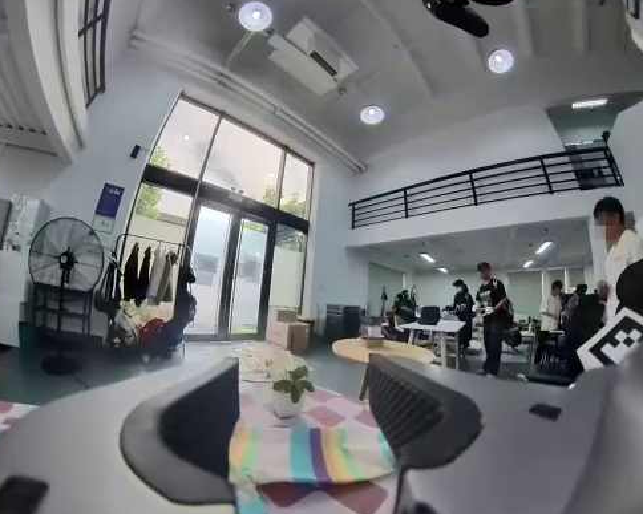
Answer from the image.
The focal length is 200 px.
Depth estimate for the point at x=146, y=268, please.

204 centimeters

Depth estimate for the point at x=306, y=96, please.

410 centimeters

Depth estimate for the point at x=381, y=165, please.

516 centimeters

